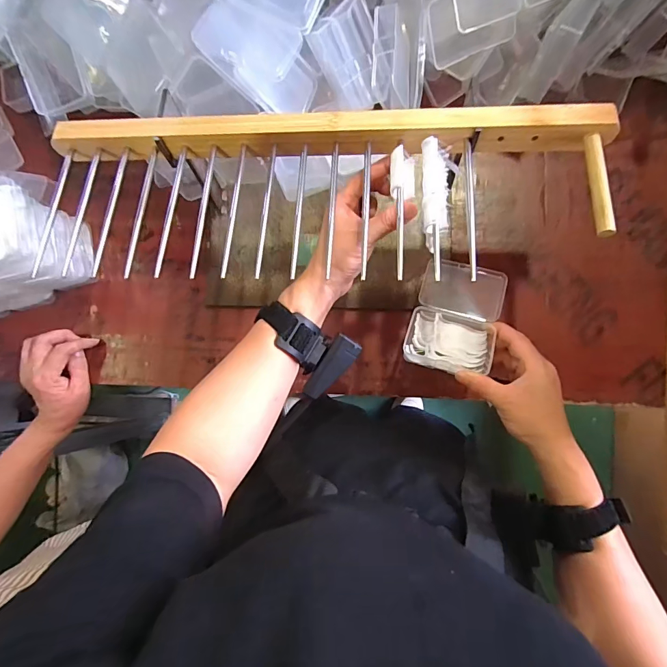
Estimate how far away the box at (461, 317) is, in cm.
42.8
